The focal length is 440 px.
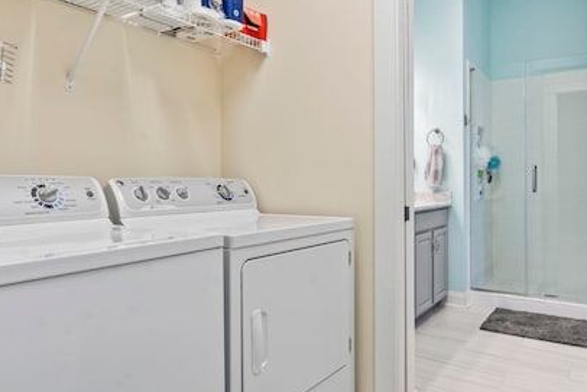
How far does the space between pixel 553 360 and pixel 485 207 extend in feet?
5.53

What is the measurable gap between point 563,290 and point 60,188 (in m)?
3.56

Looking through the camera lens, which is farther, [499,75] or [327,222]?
[499,75]

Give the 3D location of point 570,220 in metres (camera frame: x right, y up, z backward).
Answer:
(2.31, -0.20, -3.46)

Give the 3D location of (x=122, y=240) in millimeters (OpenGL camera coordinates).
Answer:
(-396, -103, -1064)

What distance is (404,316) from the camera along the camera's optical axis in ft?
5.35

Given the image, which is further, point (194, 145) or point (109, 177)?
point (194, 145)

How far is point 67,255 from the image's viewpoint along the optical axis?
856mm

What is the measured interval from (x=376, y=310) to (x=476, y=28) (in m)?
3.02

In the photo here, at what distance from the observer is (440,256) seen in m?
3.20

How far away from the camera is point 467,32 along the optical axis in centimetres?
343

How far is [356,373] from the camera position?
1.69 metres

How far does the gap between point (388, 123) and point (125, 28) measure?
108 centimetres

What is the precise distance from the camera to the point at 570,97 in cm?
344

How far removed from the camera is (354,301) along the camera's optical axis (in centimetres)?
169

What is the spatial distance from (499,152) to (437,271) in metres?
1.35

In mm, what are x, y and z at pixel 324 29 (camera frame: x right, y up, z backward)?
(131, 676, -1754)

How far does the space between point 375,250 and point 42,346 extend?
1.11m

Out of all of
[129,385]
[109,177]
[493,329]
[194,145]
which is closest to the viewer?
[129,385]

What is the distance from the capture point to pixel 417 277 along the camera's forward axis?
9.27 ft

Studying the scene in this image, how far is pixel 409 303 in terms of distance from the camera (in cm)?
166

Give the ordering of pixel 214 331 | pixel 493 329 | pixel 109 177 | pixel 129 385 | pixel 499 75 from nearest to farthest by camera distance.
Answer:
pixel 129 385
pixel 214 331
pixel 109 177
pixel 493 329
pixel 499 75

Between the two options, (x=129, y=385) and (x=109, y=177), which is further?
(x=109, y=177)
